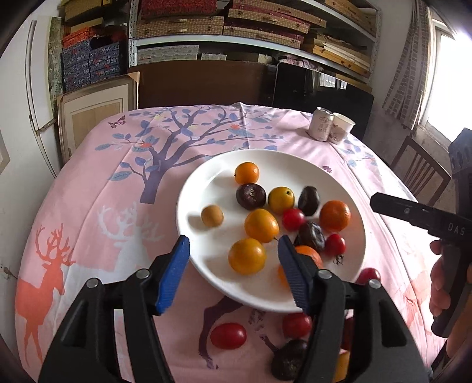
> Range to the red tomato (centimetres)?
11.9 cm
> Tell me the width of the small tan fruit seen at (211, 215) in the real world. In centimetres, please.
2.6 cm
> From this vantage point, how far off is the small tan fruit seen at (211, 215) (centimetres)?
20.4 cm
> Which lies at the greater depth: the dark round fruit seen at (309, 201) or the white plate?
the white plate
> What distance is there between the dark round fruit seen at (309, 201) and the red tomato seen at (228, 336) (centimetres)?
18.5 cm
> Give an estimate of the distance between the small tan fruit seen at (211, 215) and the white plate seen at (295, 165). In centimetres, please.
18.2 cm
